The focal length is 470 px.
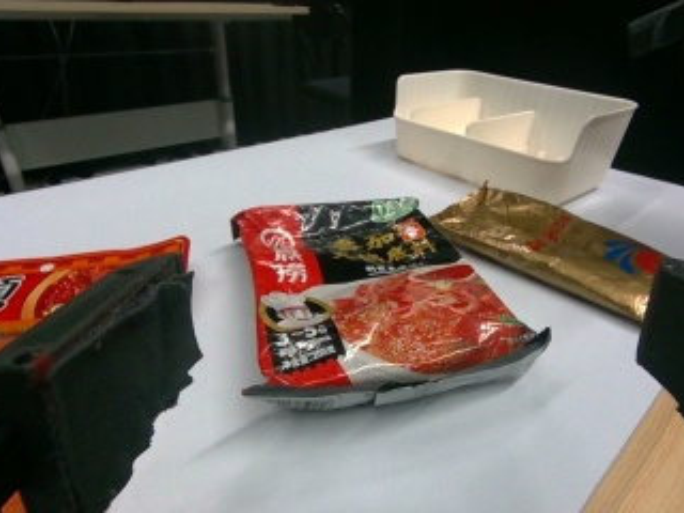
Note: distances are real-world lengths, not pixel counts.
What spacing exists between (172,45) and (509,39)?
1478mm

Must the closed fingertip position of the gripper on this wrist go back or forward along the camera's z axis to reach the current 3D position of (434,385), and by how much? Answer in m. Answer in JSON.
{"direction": "forward", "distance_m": 0.105}

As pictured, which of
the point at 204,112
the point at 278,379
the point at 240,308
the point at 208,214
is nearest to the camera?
the point at 278,379

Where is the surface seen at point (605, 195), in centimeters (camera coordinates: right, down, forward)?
(28.3, -6.5, 47.9)

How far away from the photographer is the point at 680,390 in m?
0.08

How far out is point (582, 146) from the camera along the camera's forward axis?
1.343 ft

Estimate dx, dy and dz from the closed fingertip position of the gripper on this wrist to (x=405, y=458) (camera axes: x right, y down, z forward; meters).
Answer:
(0.011, 0.082, 0.092)

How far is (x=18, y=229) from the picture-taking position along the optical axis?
1.276 feet

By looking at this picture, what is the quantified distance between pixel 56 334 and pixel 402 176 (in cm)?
47.3

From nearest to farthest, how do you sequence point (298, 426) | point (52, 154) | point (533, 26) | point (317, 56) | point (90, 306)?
point (90, 306), point (298, 426), point (533, 26), point (52, 154), point (317, 56)

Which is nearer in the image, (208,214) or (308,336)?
(308,336)

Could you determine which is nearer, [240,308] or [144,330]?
[144,330]

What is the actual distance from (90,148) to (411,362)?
1.78 meters

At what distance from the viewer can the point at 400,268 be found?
309 millimetres

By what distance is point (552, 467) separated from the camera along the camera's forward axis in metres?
0.20

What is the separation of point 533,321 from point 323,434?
0.16 meters

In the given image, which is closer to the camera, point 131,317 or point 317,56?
point 131,317

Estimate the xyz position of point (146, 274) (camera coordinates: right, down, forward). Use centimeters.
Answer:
(-3.3, 0.3, 8.2)

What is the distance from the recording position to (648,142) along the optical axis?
682 millimetres

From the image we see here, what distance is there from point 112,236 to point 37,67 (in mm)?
1739

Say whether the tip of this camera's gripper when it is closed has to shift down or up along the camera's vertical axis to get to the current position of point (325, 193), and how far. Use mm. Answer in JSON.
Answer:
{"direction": "up", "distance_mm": 71}

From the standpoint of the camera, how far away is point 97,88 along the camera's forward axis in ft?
6.12

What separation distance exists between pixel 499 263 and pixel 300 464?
22.1 centimetres

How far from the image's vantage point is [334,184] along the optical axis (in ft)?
1.60

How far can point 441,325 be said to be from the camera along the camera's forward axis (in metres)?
0.23

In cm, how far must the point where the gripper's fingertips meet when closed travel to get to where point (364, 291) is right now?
15.6

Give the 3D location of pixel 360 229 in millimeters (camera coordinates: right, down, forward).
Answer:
(14, -20, 358)
